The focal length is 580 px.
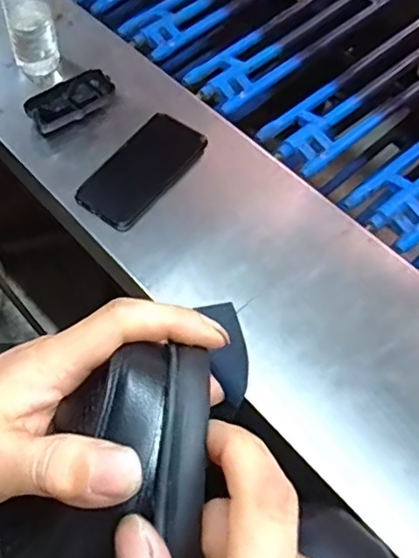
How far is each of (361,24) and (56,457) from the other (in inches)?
34.55

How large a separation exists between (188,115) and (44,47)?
21.6cm

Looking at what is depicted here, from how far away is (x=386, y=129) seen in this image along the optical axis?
1.077 metres

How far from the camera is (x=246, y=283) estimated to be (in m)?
0.630

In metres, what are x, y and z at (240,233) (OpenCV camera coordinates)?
(0.030, -0.051, 0.664)

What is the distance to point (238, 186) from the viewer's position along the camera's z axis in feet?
2.275

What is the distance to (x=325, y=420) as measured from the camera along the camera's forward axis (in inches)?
22.38

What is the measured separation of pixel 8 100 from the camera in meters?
0.728

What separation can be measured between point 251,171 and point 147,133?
0.445ft

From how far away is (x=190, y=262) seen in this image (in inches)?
25.07

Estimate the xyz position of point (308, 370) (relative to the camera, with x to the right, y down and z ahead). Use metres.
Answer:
(0.090, 0.087, 0.590)

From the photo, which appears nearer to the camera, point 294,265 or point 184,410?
point 184,410

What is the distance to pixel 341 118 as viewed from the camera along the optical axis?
0.818 meters

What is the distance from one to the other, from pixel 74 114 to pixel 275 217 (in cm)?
27.7

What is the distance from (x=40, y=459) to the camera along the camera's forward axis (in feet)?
0.678

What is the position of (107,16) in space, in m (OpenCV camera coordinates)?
(-0.162, -0.410, 0.879)

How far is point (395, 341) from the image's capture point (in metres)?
0.615

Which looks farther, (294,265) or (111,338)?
(294,265)

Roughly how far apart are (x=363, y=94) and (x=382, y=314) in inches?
14.31

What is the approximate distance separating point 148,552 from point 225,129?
0.589m
